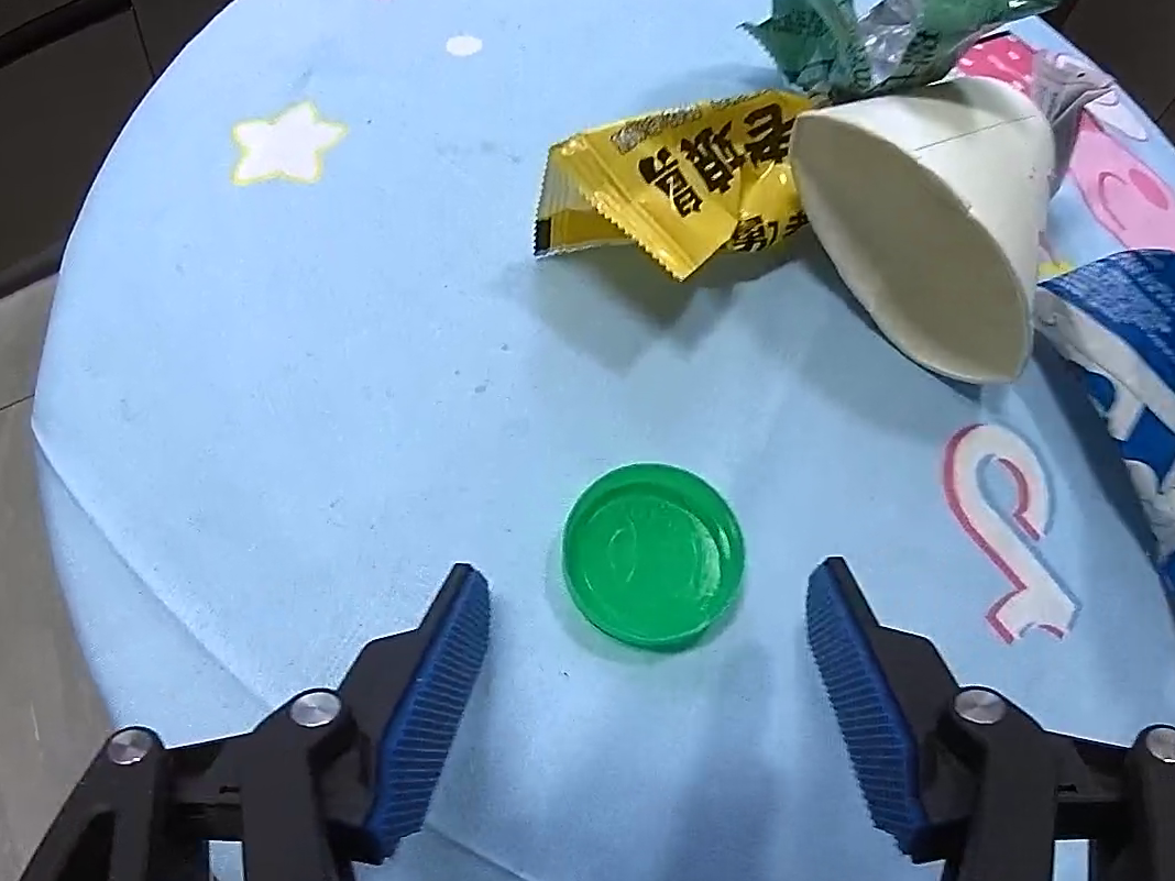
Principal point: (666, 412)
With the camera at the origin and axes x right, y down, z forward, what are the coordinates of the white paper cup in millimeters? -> (65, -46, 150)
